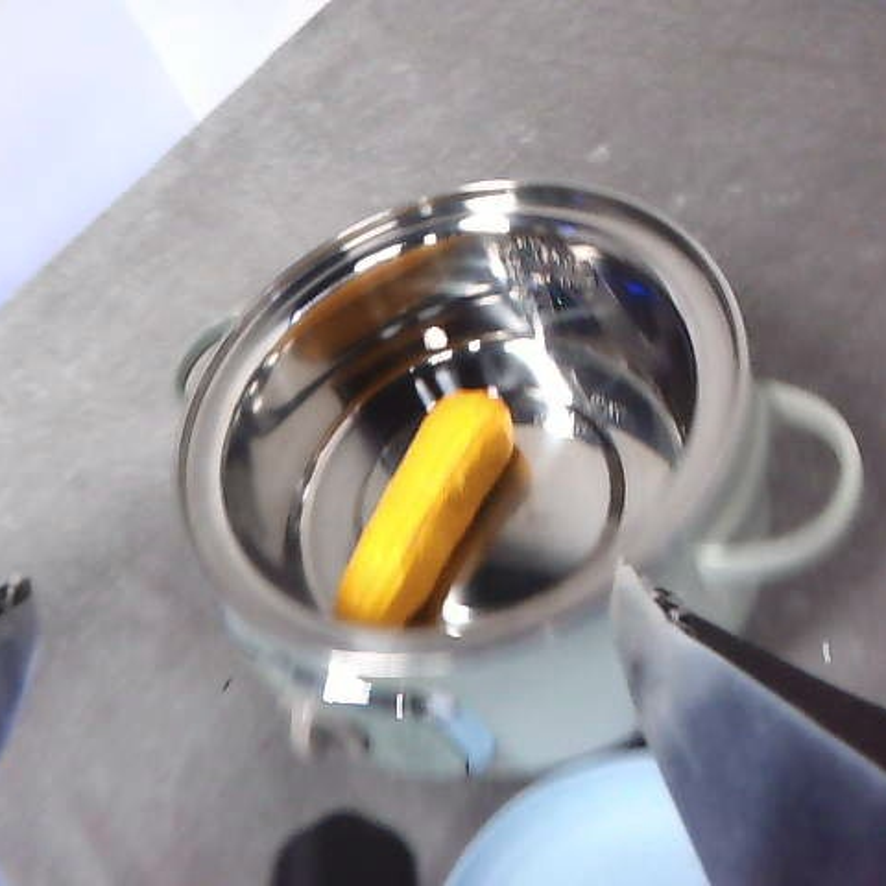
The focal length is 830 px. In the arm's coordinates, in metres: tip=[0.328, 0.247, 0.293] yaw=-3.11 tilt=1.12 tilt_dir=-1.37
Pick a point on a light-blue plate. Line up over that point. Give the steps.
Light-blue plate: at (558, 833)
Spot straight below the gripper: below the image
Offset right in the image ≈ 0.007 m
Offset up in the image ≈ 0.036 m
Image right, in the arm's axes = (cos(yaw), sin(yaw)) = (cos(-3.11), sin(-3.11)) = (-1.000, -0.032)
Image up, in the arm's axes = (-sin(yaw), cos(yaw)) = (0.032, -1.000)
Move = offset right × image right + offset up × image up = 0.007 × (-1.000, -0.032) + 0.036 × (0.032, -1.000) = (-0.006, -0.036) m
Target = tip + move = (0.328, 0.247) + (-0.006, -0.036) = (0.322, 0.211) m
Distance to move = √((-0.006)² + (-0.036)²) = 0.036 m
Already lined up (within 0.02 m)? 0.036 ≥ 0.02, so no
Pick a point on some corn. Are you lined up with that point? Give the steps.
Corn: at (429, 508)
Spot straight below the gripper: below the image
Offset right in the image ≈ -0.018 m
Offset up in the image ≈ 0.152 m
Image right, in the arm's axes = (cos(yaw), sin(yaw)) = (cos(-3.11), sin(-3.11)) = (-1.000, -0.032)
Image up, in the arm's axes = (-sin(yaw), cos(yaw)) = (0.032, -1.000)
Move = offset right × image right + offset up × image up = -0.018 × (-1.000, -0.032) + 0.152 × (0.032, -1.000) = (0.023, -0.151) m
Target = tip + move = (0.328, 0.247) + (0.023, -0.151) = (0.351, 0.096) m
Distance to move = √(0.023² + (-0.151)²) = 0.153 m
Lined up (within 0.02 m)? 0.153 ≥ 0.02, so no
